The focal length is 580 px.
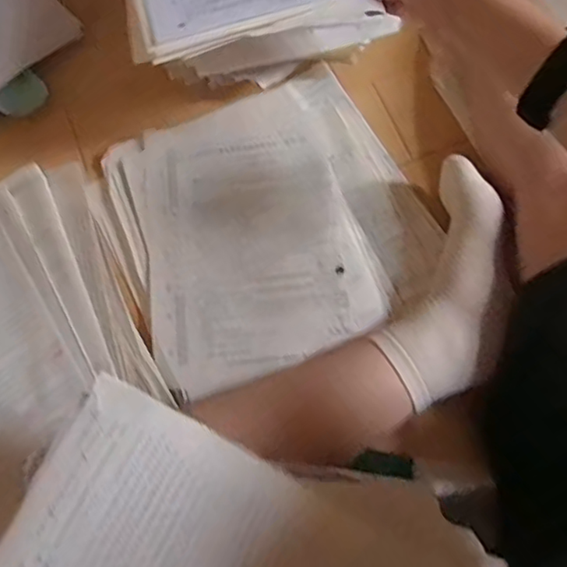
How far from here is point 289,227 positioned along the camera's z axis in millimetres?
579

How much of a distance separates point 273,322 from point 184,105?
256 millimetres

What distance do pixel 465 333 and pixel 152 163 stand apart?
0.340 metres

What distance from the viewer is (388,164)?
0.604 meters

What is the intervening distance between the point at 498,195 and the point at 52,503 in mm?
438

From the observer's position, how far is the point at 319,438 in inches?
20.27

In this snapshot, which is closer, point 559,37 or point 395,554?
point 559,37

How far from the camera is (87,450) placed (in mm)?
405

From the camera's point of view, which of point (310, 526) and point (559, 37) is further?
point (310, 526)

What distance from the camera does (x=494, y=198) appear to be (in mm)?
527

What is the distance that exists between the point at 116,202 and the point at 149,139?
0.075 m

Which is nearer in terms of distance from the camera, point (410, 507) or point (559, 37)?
point (559, 37)

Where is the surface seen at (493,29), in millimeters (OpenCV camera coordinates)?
(140, -171, 376)

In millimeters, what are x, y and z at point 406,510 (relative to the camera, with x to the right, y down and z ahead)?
(82, 148, 428)

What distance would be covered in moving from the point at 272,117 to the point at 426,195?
0.177m

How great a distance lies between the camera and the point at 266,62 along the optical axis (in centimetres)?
52.0

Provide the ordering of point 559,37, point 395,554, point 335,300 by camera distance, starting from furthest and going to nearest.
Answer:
point 335,300
point 395,554
point 559,37

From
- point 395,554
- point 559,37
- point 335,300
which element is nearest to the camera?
point 559,37

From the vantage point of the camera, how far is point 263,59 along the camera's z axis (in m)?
0.517

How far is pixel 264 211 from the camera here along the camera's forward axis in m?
0.581

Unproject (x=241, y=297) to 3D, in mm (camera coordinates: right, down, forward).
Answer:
(-42, 10, 569)

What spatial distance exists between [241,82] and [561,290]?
367 millimetres

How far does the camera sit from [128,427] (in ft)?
1.341
